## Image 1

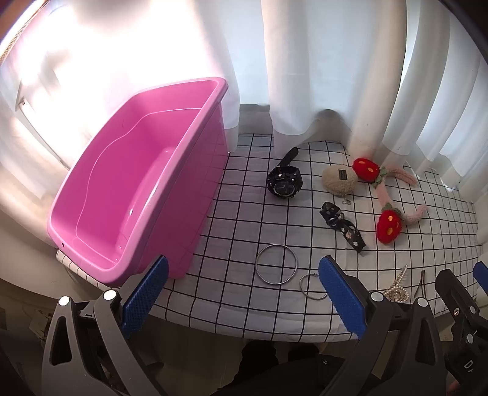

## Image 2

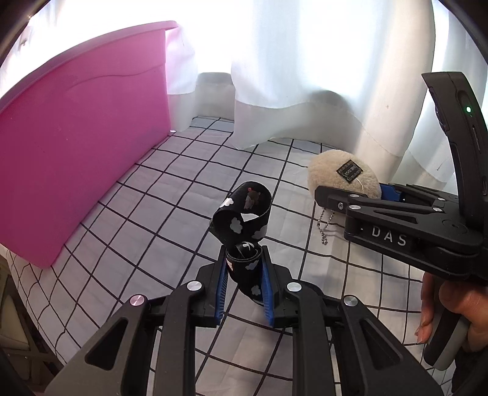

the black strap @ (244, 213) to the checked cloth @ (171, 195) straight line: 132 mm
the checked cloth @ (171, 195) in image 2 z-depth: 203 mm
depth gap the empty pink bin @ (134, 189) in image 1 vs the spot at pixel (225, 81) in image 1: 123 mm
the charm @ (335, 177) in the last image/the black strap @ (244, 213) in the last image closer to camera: the black strap
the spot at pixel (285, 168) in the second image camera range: 234 mm
